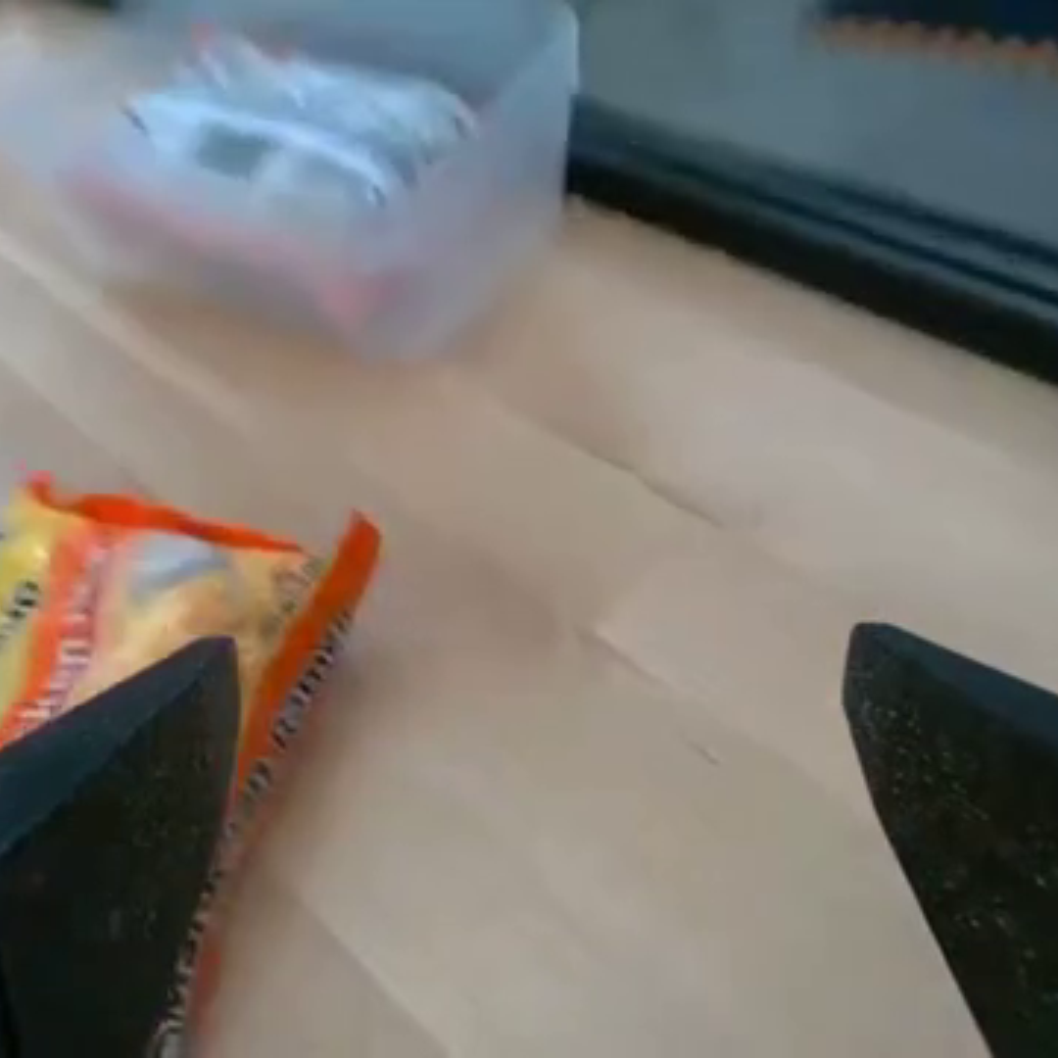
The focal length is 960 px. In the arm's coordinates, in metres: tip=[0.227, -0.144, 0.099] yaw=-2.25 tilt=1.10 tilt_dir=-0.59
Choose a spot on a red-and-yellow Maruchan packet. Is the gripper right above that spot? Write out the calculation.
Red-and-yellow Maruchan packet: pixel (107, 577)
Where the gripper would land: (586, 986)
Offset right in the image ≈ -0.102 m
Offset up in the image ≈ 0.080 m
Image right, in the arm's axes = (cos(yaw), sin(yaw)) = (cos(-2.25), sin(-2.25)) = (-0.628, -0.778)
Image up, in the arm's axes = (-sin(yaw), cos(yaw)) = (0.778, -0.628)
Move = offset right × image right + offset up × image up = -0.102 × (-0.628, -0.778) + 0.080 × (0.778, -0.628) = (0.126, 0.029) m
New position = tip + move = (0.227, -0.144) + (0.126, 0.029) = (0.353, -0.115) m
Length of the move = √(0.126² + 0.029²) = 0.129 m
Lined up (within 0.02 m)? 0.129 ≥ 0.02, so no
